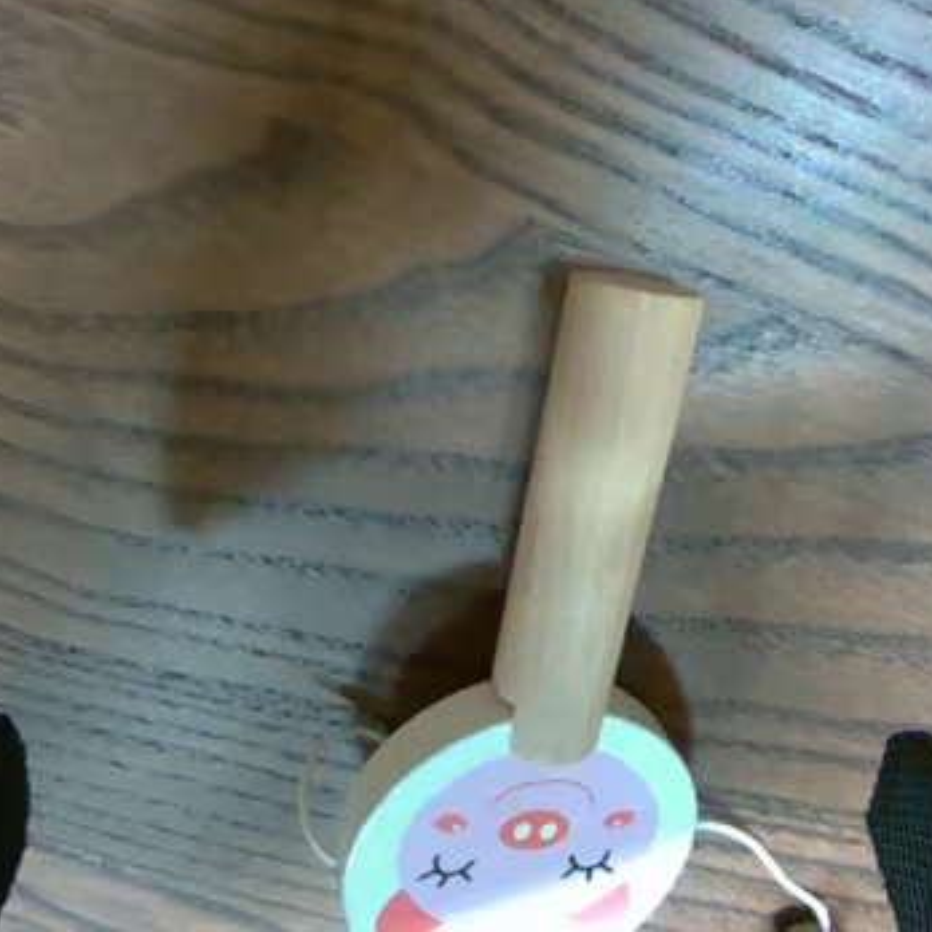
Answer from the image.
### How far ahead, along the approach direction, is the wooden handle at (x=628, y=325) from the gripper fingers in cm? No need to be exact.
approximately 2 centimeters

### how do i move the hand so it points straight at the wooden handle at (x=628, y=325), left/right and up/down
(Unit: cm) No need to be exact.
right: 2 centimeters / up: 4 centimeters

